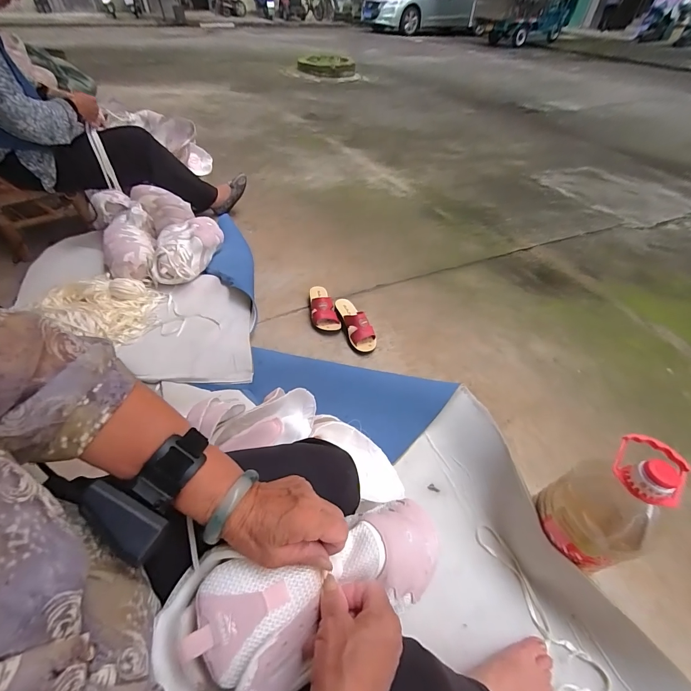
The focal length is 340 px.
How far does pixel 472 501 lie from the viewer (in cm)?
76.8

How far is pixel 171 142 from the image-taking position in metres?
1.414

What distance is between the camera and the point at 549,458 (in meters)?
0.888

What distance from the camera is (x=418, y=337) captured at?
3.684 ft

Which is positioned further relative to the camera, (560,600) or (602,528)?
(560,600)

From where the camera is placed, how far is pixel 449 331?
1147 millimetres

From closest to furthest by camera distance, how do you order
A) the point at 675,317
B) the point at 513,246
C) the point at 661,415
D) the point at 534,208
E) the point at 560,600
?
1. the point at 560,600
2. the point at 661,415
3. the point at 675,317
4. the point at 513,246
5. the point at 534,208

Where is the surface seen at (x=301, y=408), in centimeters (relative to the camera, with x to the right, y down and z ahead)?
(-8.7, 12.3, 66.6)

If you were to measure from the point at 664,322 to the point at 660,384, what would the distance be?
1.386ft

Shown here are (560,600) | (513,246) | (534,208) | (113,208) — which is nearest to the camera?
(560,600)

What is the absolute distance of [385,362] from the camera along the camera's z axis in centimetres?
104.2

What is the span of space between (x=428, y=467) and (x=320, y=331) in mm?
522

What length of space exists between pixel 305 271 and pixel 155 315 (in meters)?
0.550

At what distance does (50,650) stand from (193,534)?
166 millimetres

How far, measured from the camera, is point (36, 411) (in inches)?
9.23

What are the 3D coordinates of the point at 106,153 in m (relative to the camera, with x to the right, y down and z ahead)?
(-0.855, -0.687, 1.216)

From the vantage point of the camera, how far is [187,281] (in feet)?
3.832

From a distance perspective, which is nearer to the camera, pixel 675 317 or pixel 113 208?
pixel 113 208

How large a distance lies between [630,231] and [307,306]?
1858 mm

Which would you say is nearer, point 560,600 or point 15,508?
point 15,508

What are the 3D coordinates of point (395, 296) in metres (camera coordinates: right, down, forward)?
(0.183, -0.181, 1.248)

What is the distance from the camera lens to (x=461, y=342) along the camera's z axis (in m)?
1.122

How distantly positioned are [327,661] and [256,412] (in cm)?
37.5
